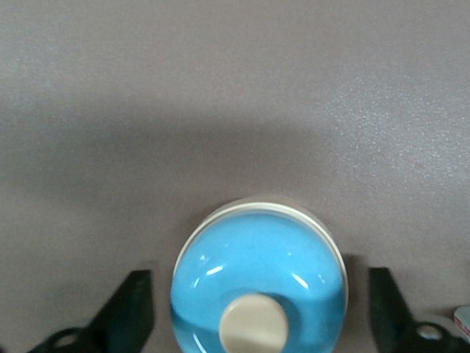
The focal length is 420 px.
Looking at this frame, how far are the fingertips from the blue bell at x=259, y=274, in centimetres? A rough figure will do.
4
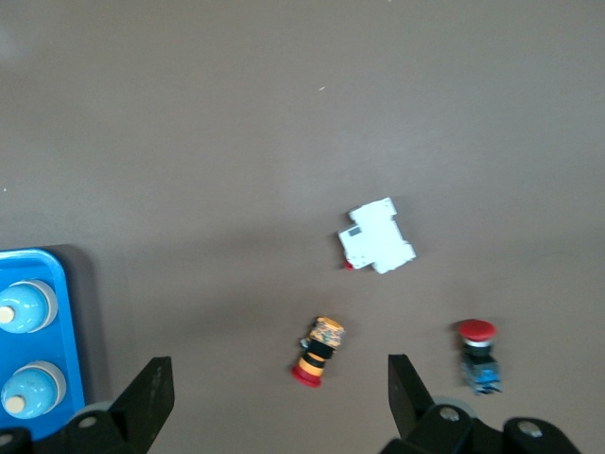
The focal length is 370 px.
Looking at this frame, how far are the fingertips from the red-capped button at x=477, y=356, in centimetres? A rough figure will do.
34
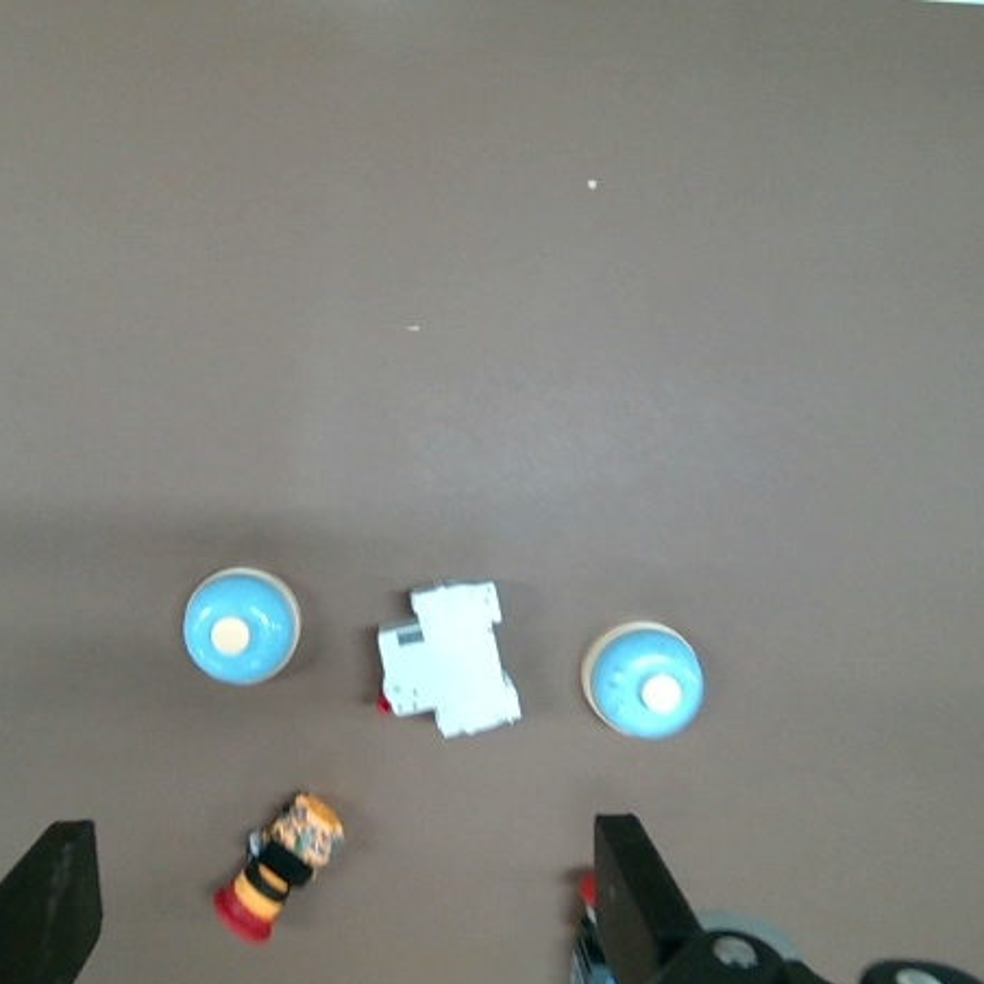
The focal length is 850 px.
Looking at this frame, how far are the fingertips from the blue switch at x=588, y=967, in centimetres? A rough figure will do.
36
